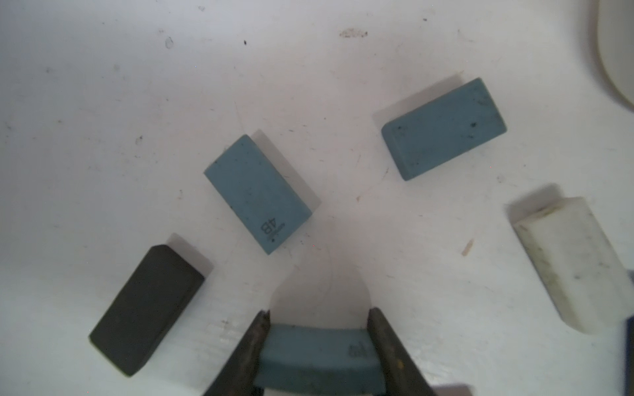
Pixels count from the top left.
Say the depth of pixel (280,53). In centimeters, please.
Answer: About 10.7 centimetres.
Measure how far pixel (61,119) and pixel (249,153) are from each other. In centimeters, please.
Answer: About 10.0 centimetres.
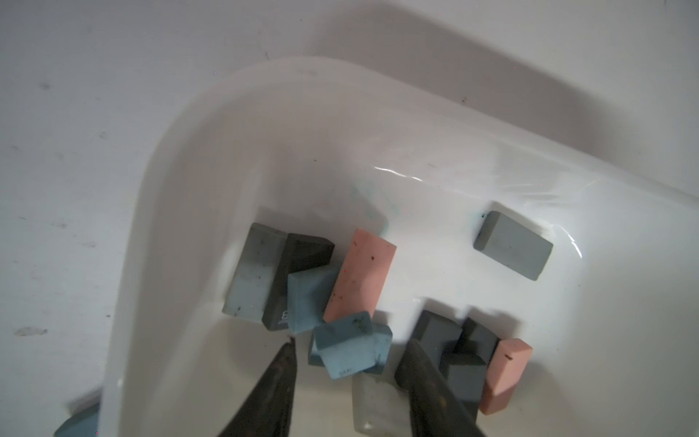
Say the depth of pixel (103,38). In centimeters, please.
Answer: About 11.0 centimetres.
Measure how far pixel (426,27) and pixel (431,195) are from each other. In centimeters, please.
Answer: About 8.5 centimetres.
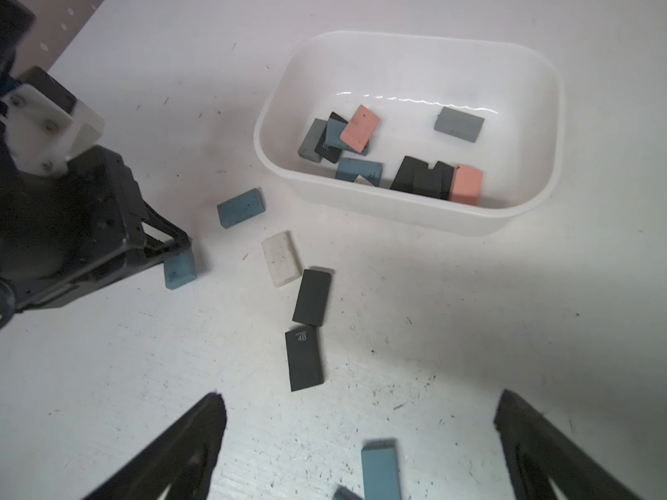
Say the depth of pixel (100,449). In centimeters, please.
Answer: About 25.6 centimetres.
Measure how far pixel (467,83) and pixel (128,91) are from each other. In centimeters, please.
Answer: About 44.6 centimetres.
